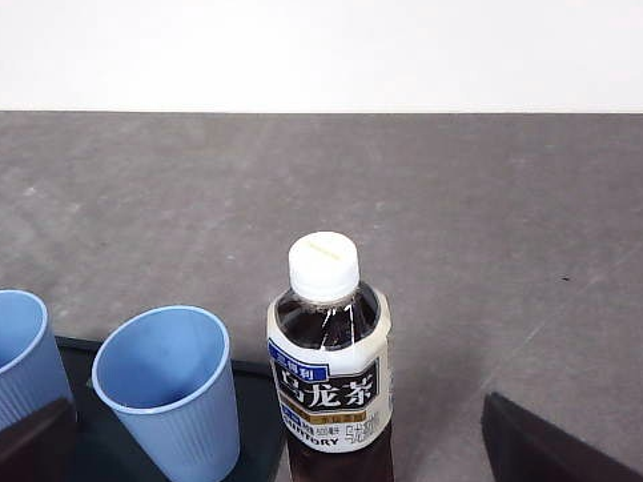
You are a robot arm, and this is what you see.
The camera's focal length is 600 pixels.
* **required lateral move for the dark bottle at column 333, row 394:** Right
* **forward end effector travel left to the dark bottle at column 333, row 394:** 136 millimetres
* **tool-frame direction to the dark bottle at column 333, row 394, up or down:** Down
